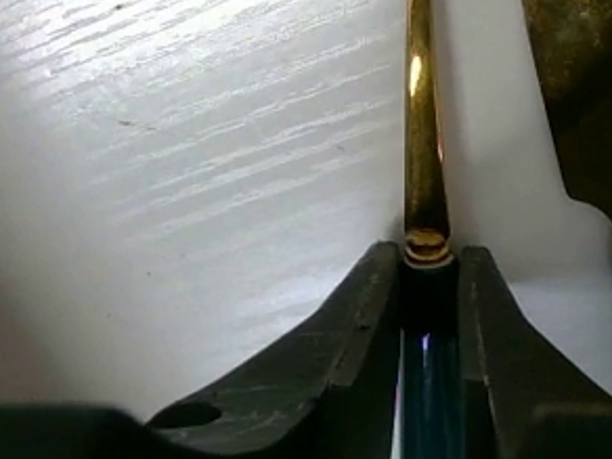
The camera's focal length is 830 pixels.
Is the spot at (550, 42) nearer to the point the photo was taken from than the spot at (273, 384)?
Options: Yes | No
No
From where the camera is, is the spot at (323, 378) the more distant one compared to the spot at (376, 265)?
Options: No | Yes
No
The spot at (214, 30): more than 20 centimeters from the lens or not?
Options: Yes | No
No
Does the spot at (254, 124) fall at a range of less than 8 centimeters from the camera?
Options: No | Yes
No
For this image, determine the depth of the spot at (294, 430).
Options: 4.5 centimeters | 10.9 centimeters | 7.0 centimeters
7.0 centimeters
